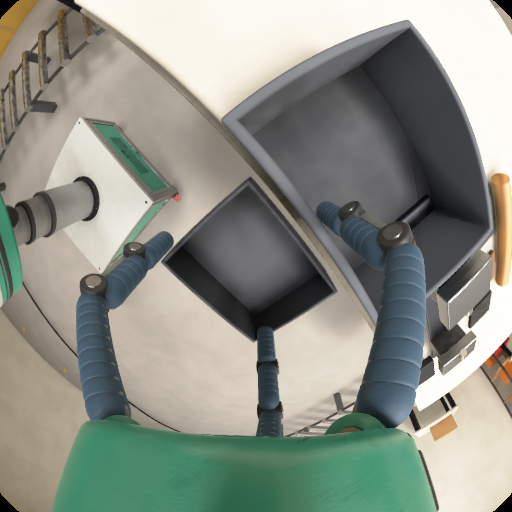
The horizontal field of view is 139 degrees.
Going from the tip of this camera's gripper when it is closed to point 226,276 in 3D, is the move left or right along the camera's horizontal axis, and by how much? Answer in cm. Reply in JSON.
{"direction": "left", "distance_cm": 3.1}

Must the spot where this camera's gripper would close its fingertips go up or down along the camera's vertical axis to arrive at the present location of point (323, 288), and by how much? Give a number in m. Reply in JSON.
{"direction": "down", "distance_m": 0.026}

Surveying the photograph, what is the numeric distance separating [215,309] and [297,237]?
11.1 cm

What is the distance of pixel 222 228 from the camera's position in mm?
222

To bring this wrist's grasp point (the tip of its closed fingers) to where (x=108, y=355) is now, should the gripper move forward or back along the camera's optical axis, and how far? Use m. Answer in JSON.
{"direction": "back", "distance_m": 0.111}

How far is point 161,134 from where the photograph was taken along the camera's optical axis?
0.842 metres

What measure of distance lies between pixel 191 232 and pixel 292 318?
0.445 feet

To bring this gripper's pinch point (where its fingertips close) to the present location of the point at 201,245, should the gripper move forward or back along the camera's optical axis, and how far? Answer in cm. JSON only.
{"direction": "forward", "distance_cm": 6.4}

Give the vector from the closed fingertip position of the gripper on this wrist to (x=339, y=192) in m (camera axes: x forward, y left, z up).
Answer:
(0.047, -0.097, 0.080)

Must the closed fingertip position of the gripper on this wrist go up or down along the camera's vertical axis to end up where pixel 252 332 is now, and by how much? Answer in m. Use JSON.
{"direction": "down", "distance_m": 0.082}

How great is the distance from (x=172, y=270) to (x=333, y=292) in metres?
0.162

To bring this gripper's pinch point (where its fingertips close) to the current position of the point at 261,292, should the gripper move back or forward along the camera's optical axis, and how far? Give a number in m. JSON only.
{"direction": "forward", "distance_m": 0.090}

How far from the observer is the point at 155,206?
794mm

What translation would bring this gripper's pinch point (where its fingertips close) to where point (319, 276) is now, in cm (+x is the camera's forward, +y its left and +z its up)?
(7.1, -7.8, -1.5)

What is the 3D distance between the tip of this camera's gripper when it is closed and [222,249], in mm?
76

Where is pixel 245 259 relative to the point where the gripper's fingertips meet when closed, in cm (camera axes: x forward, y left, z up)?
(7.1, 0.8, 0.5)

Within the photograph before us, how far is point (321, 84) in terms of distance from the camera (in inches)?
5.94

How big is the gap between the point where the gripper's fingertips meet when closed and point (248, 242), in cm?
6.7

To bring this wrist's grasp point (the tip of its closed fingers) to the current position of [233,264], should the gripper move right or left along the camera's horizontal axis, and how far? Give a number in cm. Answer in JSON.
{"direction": "left", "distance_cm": 2.2}

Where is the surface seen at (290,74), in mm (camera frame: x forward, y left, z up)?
(87, -20, 103)
